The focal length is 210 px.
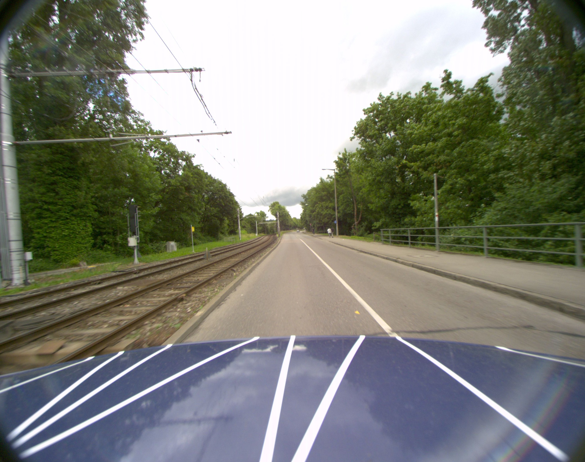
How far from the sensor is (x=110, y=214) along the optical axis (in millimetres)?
15478

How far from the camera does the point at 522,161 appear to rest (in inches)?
388

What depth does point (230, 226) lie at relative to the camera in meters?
59.0

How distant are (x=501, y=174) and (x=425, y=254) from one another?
6.05 m

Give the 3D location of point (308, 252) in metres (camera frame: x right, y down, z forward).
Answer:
(1.01, 1.32, 13.84)

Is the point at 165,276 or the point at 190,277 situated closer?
the point at 190,277

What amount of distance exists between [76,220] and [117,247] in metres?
5.07

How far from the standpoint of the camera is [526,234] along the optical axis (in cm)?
824

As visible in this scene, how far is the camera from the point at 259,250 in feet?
65.5

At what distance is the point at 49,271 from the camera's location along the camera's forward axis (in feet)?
34.4

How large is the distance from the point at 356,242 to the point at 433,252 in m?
9.05

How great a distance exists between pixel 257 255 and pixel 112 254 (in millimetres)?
10296

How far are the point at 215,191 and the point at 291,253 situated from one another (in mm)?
23778

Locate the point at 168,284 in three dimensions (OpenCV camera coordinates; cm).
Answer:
(-428, 175, 705)

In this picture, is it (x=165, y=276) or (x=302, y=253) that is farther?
(x=302, y=253)

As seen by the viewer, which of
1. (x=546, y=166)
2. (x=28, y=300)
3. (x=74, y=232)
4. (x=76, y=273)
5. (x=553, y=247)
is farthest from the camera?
(x=74, y=232)

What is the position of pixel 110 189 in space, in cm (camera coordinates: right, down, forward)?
(-1290, -305, 1445)

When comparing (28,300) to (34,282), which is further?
(34,282)

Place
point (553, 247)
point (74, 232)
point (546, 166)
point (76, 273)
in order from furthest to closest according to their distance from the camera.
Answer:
point (74, 232) → point (76, 273) → point (546, 166) → point (553, 247)

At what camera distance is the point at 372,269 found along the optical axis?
779 centimetres

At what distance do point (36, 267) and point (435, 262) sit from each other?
720 inches

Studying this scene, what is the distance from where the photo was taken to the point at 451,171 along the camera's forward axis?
12.7 m

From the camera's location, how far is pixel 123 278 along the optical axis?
9.03 meters
